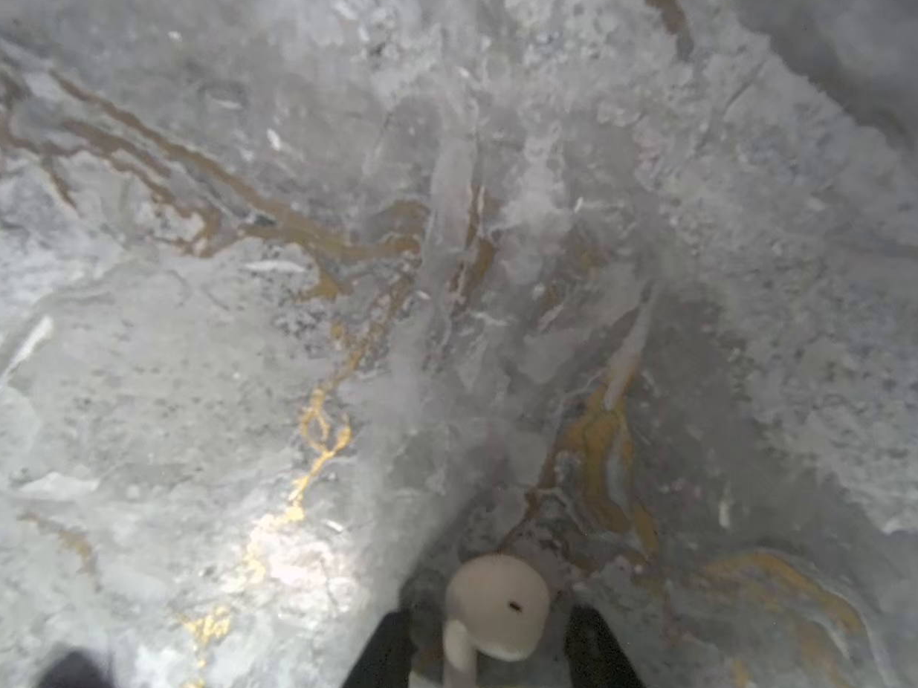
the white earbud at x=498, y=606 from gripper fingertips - 11 mm
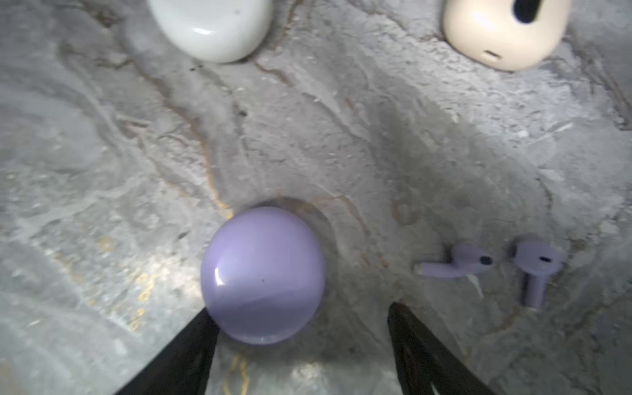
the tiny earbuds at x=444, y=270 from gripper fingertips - 71 mm
